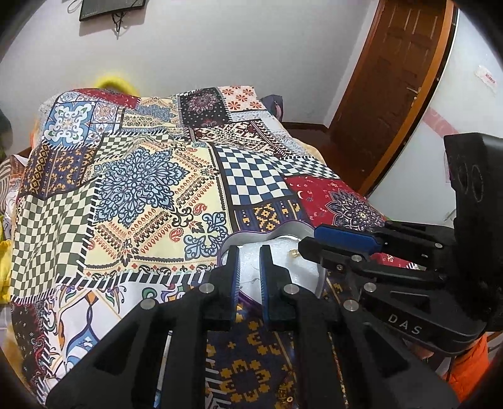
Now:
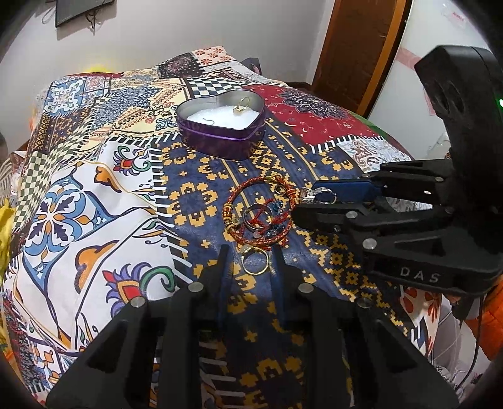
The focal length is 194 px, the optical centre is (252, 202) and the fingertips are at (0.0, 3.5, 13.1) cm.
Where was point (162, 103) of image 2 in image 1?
[190, 204]
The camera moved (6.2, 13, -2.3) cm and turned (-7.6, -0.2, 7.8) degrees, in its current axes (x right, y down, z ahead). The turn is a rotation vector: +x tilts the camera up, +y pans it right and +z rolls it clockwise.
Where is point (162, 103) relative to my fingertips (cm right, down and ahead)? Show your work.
In image 1: (190, 204)
Lens distortion: too large to triangulate
Depth by eye ~ 23.7 cm
Right of the camera ~ -13.2 cm
Down from the camera ~ -14.6 cm
Offset = (right, down, depth) - fingertips = (-13.2, -14.6, 23.7) - (0.0, 3.5, 13.1) = (-13.2, -18.1, 10.6) cm
If I closed now, would that point be between the fingertips? no
